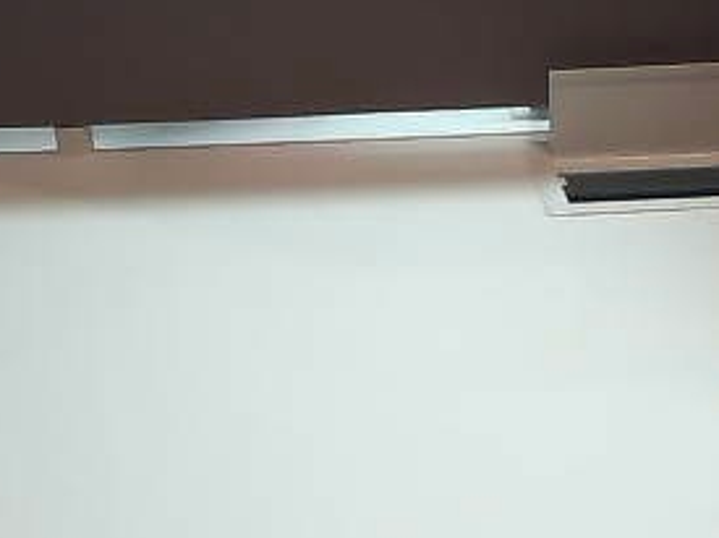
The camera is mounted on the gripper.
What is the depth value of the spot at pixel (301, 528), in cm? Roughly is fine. Approx. 41 cm
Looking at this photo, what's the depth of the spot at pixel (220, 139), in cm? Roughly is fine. Approx. 81 cm
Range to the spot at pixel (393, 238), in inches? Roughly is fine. Approx. 25 in
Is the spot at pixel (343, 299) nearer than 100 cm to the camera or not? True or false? True
